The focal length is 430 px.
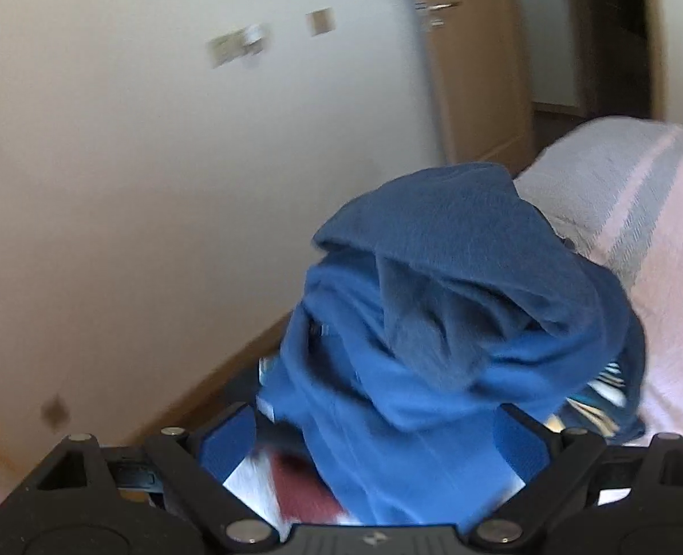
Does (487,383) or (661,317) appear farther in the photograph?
(661,317)

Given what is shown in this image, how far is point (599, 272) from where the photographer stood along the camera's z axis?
1.268ft

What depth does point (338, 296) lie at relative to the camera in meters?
0.43

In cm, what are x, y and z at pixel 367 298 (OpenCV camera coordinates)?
(2.4, 2.0, 39.7)

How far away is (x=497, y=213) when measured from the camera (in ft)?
1.09

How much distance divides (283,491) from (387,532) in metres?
0.44

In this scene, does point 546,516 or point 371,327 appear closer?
point 546,516

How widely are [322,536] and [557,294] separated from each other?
0.28 metres

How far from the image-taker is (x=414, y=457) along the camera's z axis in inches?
13.64

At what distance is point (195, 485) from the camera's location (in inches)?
2.87

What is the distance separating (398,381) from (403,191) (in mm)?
177

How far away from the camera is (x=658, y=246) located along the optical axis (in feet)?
1.85

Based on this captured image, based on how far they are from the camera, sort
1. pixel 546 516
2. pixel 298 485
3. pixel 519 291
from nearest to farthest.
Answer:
pixel 546 516, pixel 519 291, pixel 298 485

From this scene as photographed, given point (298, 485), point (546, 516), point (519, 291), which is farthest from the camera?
point (298, 485)

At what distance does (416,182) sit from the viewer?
1.328 ft

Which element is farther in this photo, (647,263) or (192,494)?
(647,263)

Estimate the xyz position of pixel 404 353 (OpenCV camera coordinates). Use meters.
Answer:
(0.052, 0.063, 0.352)

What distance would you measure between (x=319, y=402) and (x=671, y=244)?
61.7 cm

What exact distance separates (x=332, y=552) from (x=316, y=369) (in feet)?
1.25

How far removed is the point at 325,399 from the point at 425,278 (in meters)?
0.15

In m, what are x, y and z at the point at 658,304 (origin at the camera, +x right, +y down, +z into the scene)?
(0.453, 0.033, 0.493)

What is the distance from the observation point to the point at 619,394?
1.198 ft

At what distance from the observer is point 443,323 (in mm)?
344
